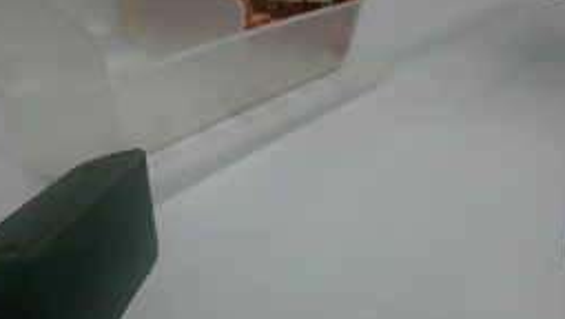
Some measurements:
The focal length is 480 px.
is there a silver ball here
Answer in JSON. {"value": false}
